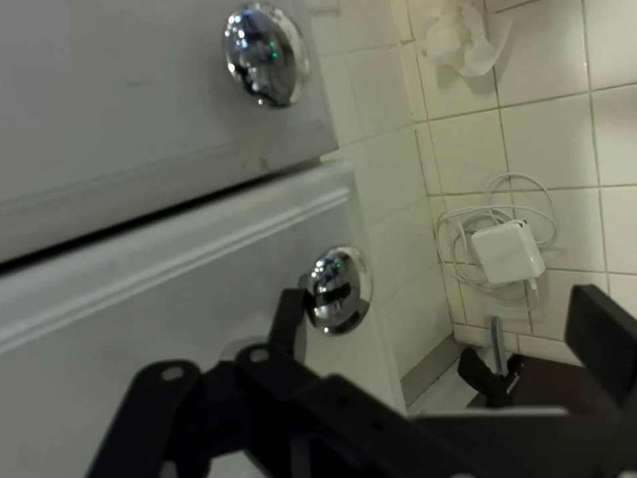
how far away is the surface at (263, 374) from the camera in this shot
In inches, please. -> 4
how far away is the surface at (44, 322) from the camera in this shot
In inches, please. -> 5
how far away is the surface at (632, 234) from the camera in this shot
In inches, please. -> 22
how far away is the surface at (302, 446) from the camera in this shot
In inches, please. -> 4
